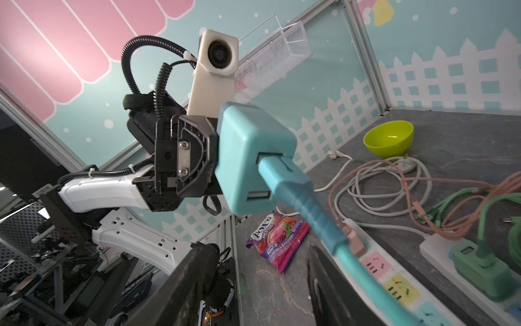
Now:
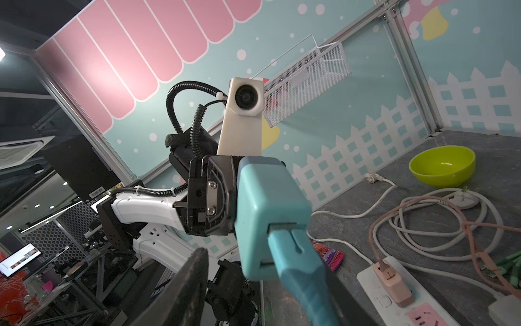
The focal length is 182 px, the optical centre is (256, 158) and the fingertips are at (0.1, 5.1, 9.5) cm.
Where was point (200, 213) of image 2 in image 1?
[169, 178]
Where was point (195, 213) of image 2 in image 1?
[164, 178]
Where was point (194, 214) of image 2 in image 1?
[163, 179]
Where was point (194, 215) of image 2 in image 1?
[163, 180]
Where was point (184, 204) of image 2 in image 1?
[146, 178]
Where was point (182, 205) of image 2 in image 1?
[143, 180]
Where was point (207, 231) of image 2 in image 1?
[180, 192]
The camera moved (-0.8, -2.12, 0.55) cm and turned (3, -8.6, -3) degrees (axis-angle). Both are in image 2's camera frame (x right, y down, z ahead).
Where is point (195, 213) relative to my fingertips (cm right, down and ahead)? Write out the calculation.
In image 1: (164, 178)
Lens distortion: small, but non-square pixels can throw off triangulation
Depth by eye ≈ 18.7 cm
Right of the camera ≈ -6.3 cm
Down from the camera ≈ 5.3 cm
From the fingertips = (right, down, depth) - fingertips = (-6.3, 5.3, 18.7) - (0.1, 5.1, 9.5) = (-6.4, 0.2, 9.2) cm
Would closing now pinch that exact spot? no
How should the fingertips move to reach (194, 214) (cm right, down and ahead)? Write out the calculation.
In image 1: (163, 179)
Lens distortion: small, but non-square pixels can throw off triangulation
Depth by eye ≈ 18.7 cm
Right of the camera ≈ -6.3 cm
Down from the camera ≈ 5.4 cm
From the fingertips = (right, down, depth) - fingertips = (-6.3, 5.4, 18.7) - (0.1, 5.1, 9.5) = (-6.4, 0.3, 9.2) cm
Would closing now pinch that exact spot? no
